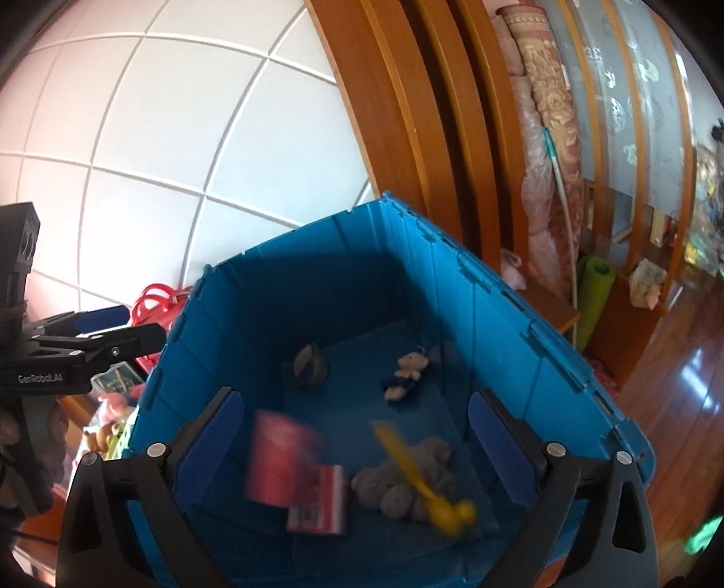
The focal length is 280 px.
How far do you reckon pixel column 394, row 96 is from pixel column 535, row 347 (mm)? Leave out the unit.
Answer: 655
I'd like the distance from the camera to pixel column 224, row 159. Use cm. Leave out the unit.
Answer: 60.4
